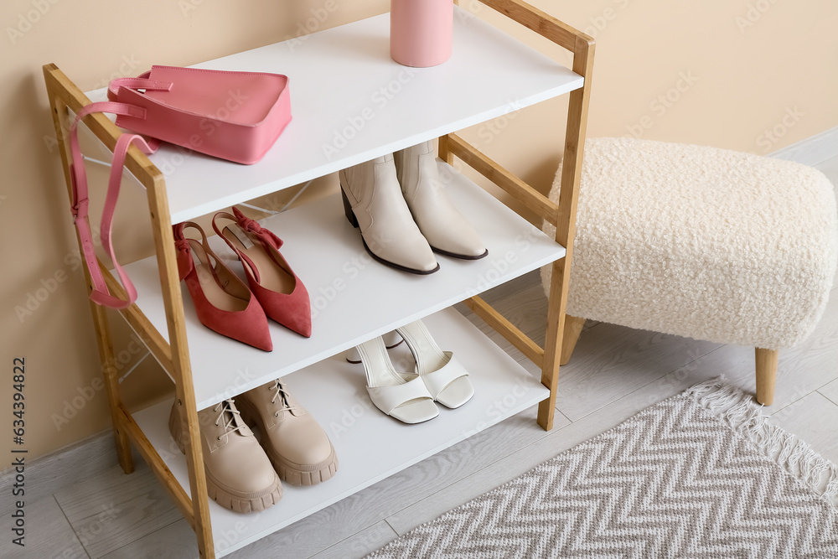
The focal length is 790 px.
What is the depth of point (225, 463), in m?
1.317
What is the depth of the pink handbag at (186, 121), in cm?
106.4
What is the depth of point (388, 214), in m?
1.358
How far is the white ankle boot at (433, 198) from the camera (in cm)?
140.8
